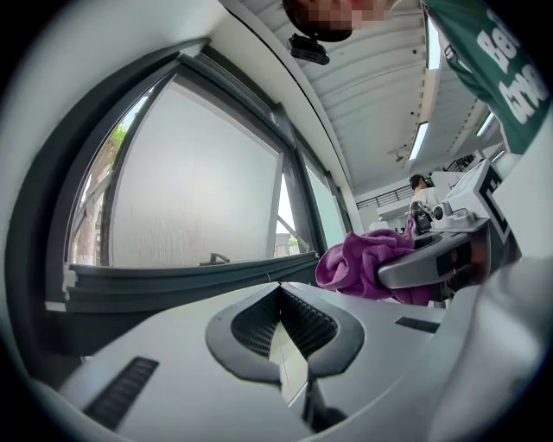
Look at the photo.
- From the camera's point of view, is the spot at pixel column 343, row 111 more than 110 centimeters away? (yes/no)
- yes
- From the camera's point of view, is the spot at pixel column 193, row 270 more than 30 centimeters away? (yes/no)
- no
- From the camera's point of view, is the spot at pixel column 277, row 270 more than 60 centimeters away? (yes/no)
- no
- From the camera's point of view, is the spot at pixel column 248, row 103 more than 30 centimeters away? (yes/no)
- yes
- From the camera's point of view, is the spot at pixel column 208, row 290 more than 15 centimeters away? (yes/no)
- yes
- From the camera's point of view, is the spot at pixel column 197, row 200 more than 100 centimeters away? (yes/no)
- no
